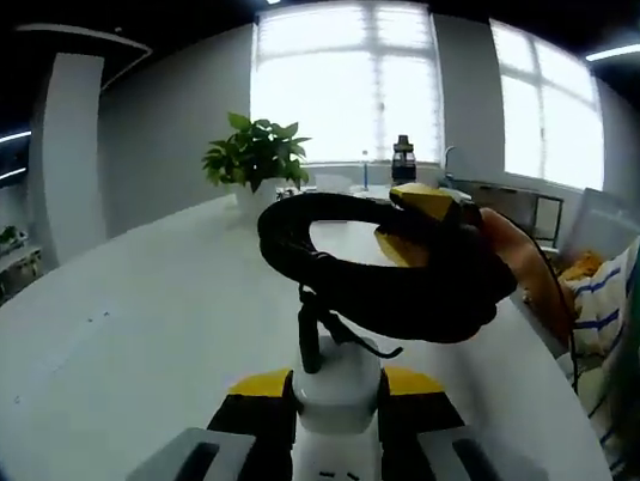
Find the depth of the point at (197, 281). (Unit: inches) 15.5
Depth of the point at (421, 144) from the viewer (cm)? 200.4
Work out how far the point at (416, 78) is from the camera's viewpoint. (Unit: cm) 180.8
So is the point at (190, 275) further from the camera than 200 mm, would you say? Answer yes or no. yes
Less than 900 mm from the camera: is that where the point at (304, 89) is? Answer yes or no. no
